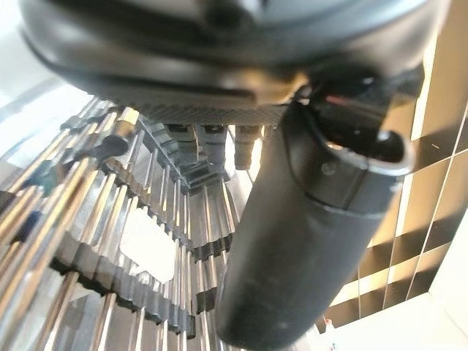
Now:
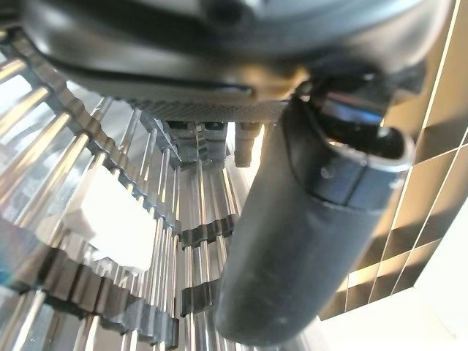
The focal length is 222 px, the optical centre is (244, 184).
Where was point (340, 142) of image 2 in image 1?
on the gripper
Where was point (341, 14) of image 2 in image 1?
on the gripper
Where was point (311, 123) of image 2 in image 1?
on the gripper
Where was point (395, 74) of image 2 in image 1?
on the gripper
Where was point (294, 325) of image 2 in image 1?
on the gripper
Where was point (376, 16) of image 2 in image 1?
on the gripper
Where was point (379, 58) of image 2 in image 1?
on the gripper
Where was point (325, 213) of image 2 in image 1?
on the gripper
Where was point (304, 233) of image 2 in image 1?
on the gripper
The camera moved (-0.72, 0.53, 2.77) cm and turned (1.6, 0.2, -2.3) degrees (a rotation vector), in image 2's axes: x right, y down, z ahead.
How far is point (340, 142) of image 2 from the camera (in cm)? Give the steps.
Same point in image 1: it moves with the camera, so can't triangulate
Estimated depth ≈ 5.1 cm
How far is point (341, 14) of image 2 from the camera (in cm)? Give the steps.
Same point in image 1: it moves with the camera, so can't triangulate
Estimated depth ≈ 4.0 cm
